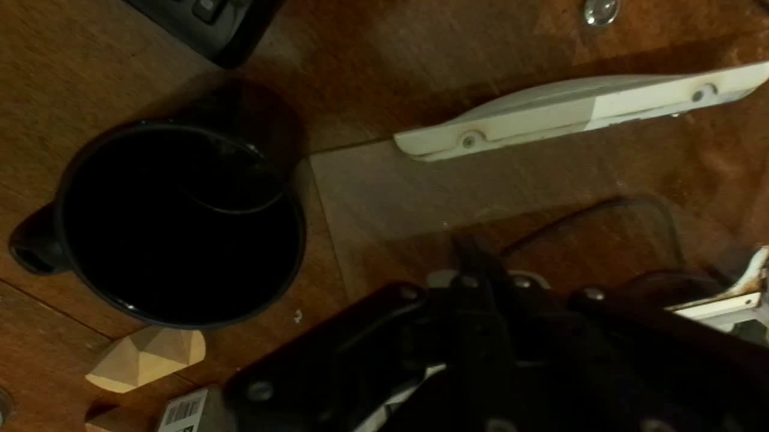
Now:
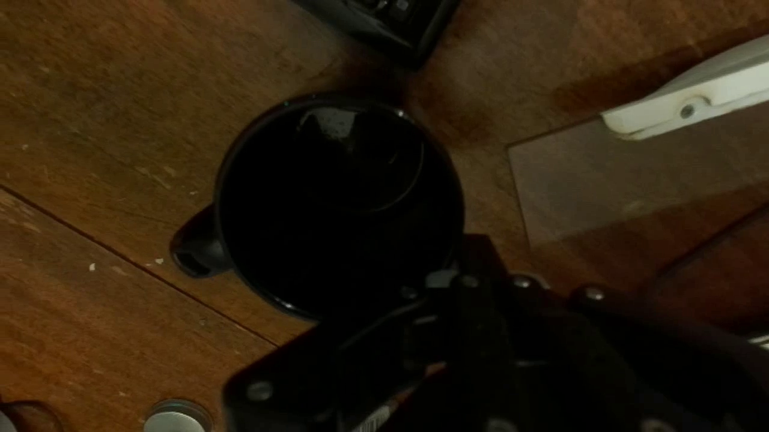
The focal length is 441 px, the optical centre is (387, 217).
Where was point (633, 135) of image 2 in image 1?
[423, 157]
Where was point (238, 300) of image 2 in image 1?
[42, 277]
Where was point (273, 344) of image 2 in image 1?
[86, 325]
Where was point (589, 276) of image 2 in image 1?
[401, 276]
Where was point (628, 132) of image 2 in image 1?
[418, 154]
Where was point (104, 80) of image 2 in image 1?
out of view
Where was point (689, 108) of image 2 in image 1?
[470, 139]
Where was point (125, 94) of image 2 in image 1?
out of view
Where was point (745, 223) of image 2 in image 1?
[531, 240]
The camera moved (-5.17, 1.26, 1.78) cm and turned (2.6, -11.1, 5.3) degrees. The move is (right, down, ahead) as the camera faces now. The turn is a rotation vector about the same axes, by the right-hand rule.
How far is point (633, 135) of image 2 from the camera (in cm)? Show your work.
Match in image 1: (423, 157)
Lens distortion: small
Without the rotation = (423, 157) rotated by (-2.6, 11.1, -5.3) degrees = (506, 168)
Parallax in x = 506 - 633 = -127 px
Pixels from centre = 506 - 387 = 119 px
Depth = (focal length × move right - pixels from centre × move ahead) / parallax = (441 × (-5.17) - 119 × 1.78) / (-127) = (-2279.97 - 211.82) / (-127) = -2491.79 / (-127) = 19.6 cm
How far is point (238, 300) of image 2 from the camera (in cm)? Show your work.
Match in image 1: (42, 277)
Lens distortion: small
Without the rotation = (42, 277) rotated by (-2.6, 11.1, -5.3) degrees = (168, 314)
Parallax in x = 168 - 238 = -70 px
Pixels from centre = 168 - 387 = -219 px
Depth = (focal length × move right - pixels from centre × move ahead) / parallax = (441 × (-5.17) - (-219) × 1.78) / (-70) = (-2279.97 - (-389.82)) / (-70) = -1890.15 / (-70) = 27.0 cm
